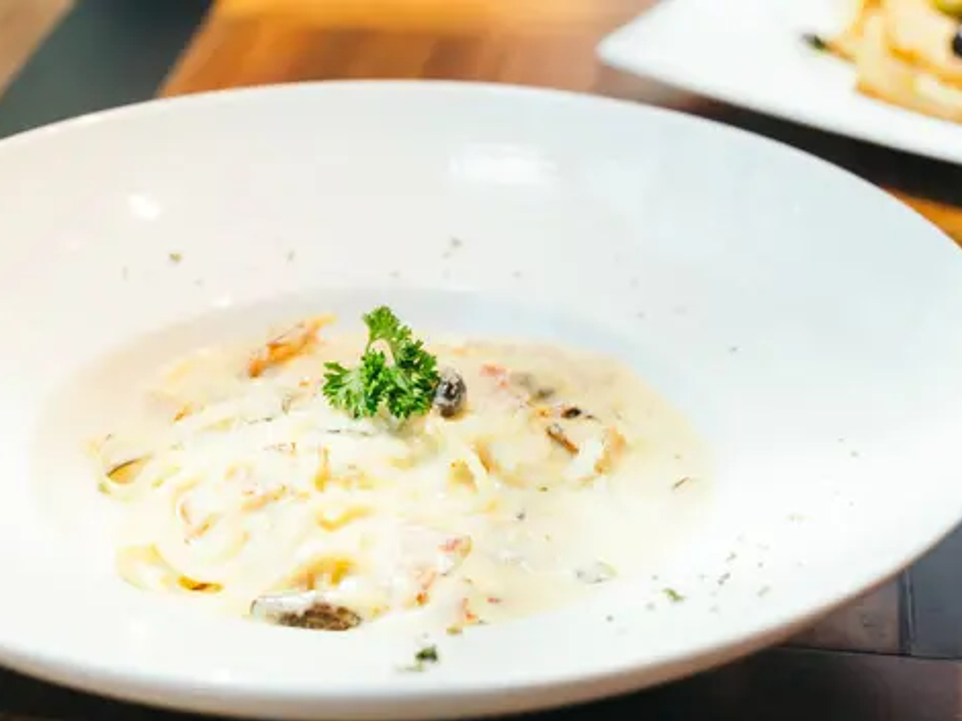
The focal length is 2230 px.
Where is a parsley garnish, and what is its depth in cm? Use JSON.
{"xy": [385, 373], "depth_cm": 54.1}
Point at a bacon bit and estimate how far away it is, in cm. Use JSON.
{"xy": [287, 345], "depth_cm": 59.5}
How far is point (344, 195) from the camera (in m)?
0.63
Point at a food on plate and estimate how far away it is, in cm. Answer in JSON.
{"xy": [396, 476], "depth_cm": 53.2}
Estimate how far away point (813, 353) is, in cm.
55.7
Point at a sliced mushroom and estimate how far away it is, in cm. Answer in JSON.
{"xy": [303, 613], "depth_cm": 48.8}
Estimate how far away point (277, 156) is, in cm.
63.8
